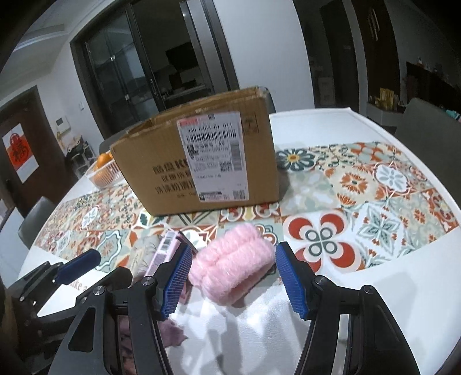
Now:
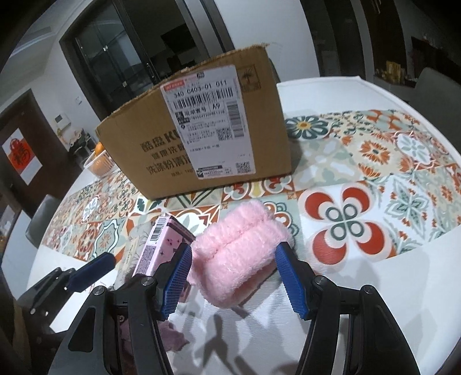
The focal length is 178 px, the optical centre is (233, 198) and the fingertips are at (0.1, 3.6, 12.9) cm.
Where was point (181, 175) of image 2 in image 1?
[185, 197]
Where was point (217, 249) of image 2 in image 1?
[218, 258]
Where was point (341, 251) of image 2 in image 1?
[316, 265]
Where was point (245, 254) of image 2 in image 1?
[240, 262]
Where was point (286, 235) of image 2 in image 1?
[271, 250]
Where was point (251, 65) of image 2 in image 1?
[253, 113]
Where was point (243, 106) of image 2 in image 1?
[243, 146]
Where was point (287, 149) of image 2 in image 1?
[276, 181]
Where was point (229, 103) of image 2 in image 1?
[232, 142]
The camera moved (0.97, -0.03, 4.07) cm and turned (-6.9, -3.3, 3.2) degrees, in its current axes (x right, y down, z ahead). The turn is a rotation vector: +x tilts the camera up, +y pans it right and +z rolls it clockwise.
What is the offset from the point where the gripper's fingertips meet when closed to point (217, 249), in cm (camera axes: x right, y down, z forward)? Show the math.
In image 1: (218, 258)
Lens distortion: small
Without the rotation = (218, 258) rotated by (6.9, 3.3, -3.2) degrees = (231, 235)
Shift in x = 231 − 217 = 14 px
Pixels from centre = 231 − 233 = -2 px
Depth = (focal length × move right − pixels from centre × move ahead) / shift = (178 × 0.97 − (-2) × 4.07) / 14 = (172.66 − (-8.14)) / 14 = 180.8 / 14 = 12.9 cm
Right of the camera = (x − centre x) × depth / focal length = (217 − 233) × 12.9 / 178 = -1.2 cm
Down from the camera = (y − centre y) × depth / focal length = (249 − 198) × 12.9 / 178 = 3.7 cm
Offset = (right, down, depth) − fingertips = (-1.2, 3.7, 12.9) − (0.1, 3.6, 12.9) = (-1.3, 0.1, 0.0) cm
If I closed now, would that point be between the fingertips? yes
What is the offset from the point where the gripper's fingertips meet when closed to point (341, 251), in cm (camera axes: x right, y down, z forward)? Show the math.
In image 1: (316, 265)
Lens distortion: large, but it mostly cancels out here
Without the rotation = (316, 265) rotated by (6.9, 3.3, -3.2) degrees = (329, 238)
Shift in y = 238 − 251 = -13 px
Pixels from centre = 238 − 198 = 40 px
Depth = (focal length × move down − pixels from centre × move ahead) / shift = (178 × (-0.03) − 40 × 4.07) / (-13) = (-5.34 − 162.8) / (-13) = -168.14 / (-13) = 12.9 cm
Right of the camera ≈ 9.4 cm
Down from the camera ≈ 4.6 cm
Offset = (right, down, depth) − fingertips = (9.4, 4.6, 12.9) − (0.1, 3.6, 12.9) = (9.3, 1.0, 0.0) cm
If I closed now, would that point be between the fingertips? no
